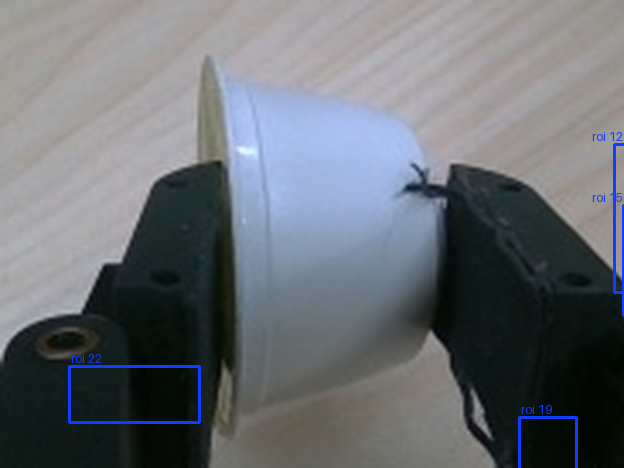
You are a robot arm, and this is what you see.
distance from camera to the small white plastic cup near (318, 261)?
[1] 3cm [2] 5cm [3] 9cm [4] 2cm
[3]
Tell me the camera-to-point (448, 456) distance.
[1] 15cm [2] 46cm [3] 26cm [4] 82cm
[1]
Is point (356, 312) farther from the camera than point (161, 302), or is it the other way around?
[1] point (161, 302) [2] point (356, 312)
[2]
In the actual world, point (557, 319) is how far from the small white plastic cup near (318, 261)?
3cm.
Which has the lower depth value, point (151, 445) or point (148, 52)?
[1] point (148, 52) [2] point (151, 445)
[2]
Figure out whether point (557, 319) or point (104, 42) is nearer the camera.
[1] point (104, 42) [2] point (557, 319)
[2]
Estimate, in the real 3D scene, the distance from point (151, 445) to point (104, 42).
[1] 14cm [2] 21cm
[1]
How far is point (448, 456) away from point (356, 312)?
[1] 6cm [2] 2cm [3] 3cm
[1]
